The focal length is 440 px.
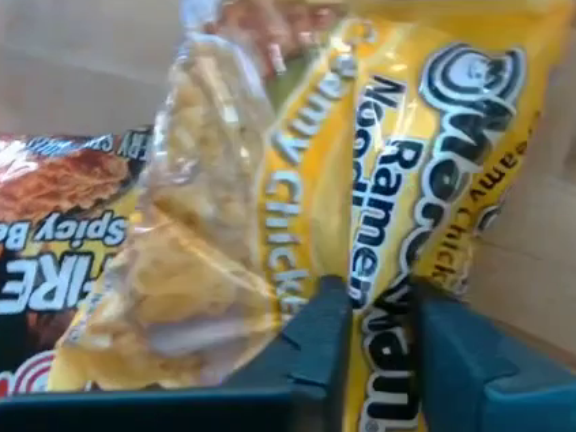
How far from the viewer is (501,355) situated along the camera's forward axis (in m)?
0.063

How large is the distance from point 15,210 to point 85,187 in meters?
0.023

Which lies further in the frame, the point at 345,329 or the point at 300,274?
the point at 300,274

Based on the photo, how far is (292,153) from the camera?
0.108m

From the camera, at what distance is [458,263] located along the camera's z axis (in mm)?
94

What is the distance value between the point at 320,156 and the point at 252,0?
0.050 m

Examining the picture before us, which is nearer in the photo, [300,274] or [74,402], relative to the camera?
[74,402]

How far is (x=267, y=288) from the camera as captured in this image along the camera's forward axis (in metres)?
0.109

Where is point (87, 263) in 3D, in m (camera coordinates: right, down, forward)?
(-0.059, 0.014, 0.138)

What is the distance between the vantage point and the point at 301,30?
113mm

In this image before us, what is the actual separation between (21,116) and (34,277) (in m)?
0.106

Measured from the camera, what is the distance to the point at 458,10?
0.099 m

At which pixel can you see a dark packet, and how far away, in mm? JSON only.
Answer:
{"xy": [6, 251], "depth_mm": 147}

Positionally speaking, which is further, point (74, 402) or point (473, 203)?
point (473, 203)

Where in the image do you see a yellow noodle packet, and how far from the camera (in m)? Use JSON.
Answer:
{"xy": [413, 156], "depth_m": 0.090}

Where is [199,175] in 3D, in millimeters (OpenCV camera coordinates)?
(-23, -11, 120)

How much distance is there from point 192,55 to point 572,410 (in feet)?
0.394

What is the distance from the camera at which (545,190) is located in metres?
0.109

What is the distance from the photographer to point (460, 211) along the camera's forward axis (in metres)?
0.091
